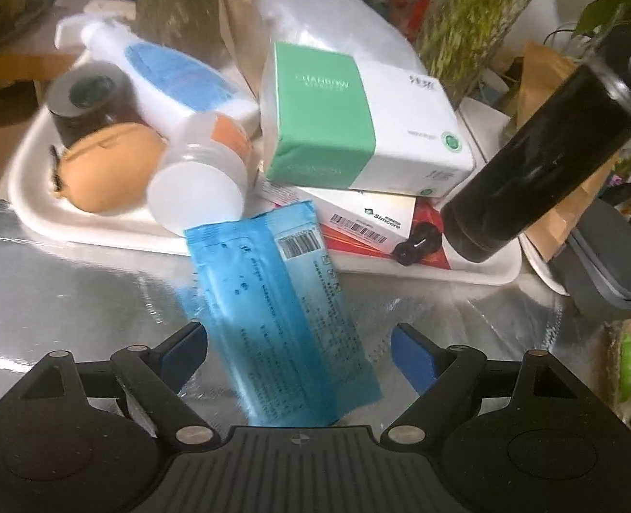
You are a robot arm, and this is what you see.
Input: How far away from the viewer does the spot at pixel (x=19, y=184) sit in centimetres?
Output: 16.6
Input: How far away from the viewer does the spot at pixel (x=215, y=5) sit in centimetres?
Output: 23.0
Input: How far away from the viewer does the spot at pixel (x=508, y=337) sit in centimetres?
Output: 27.4
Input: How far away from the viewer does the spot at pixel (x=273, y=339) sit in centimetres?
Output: 18.0
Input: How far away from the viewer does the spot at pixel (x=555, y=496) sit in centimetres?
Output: 3.9
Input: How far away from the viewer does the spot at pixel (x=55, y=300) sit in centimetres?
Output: 16.4
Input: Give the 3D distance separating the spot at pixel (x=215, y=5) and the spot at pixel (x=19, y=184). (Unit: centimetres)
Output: 20.3
